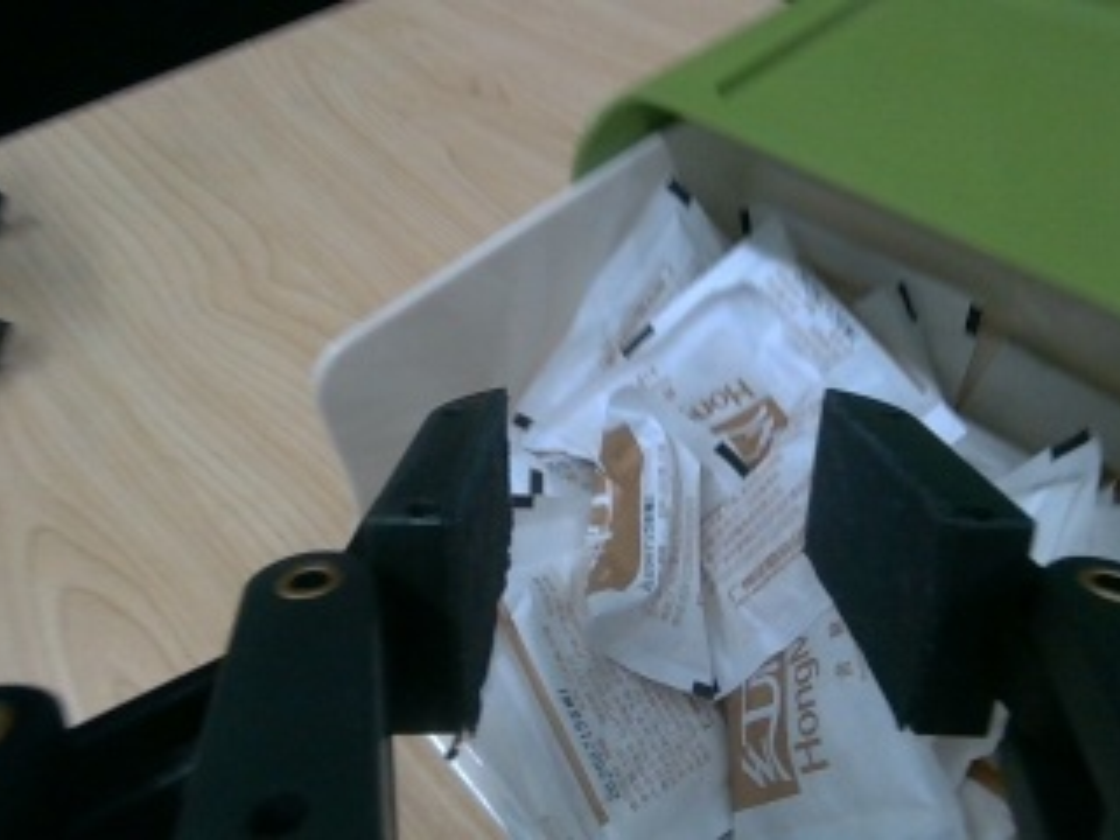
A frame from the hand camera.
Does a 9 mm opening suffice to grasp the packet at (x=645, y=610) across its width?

No.

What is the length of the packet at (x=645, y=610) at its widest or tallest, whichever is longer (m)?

0.060 m.

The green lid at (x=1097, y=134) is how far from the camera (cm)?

15.0 cm.

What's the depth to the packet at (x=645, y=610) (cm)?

14.9 cm.

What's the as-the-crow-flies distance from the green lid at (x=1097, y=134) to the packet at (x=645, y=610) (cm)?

13.0 cm.

